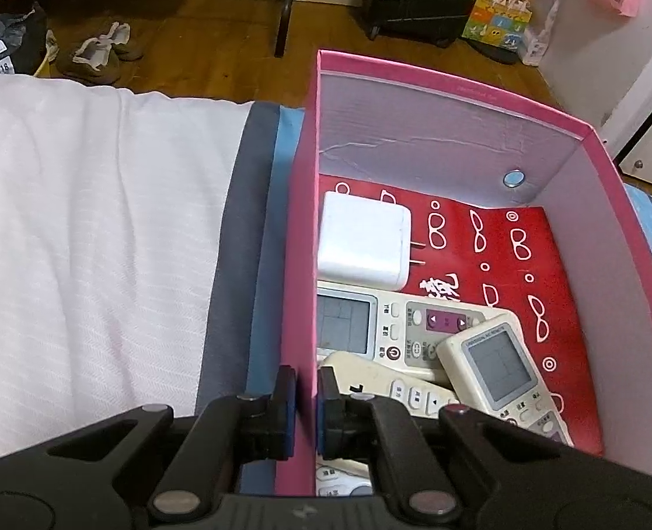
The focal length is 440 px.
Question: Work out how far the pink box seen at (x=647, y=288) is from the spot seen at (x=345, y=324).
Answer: Around 7.7 in, point to point.

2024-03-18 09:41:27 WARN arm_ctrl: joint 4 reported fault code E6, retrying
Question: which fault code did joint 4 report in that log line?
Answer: E6

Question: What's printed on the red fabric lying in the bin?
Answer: White glasses outlines and small circles

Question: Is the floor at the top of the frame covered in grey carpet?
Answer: No, the floor there is brown wood.

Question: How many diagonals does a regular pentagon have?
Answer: A regular pentagon has five diagonals.

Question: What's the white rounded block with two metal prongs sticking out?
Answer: A plug-in charger

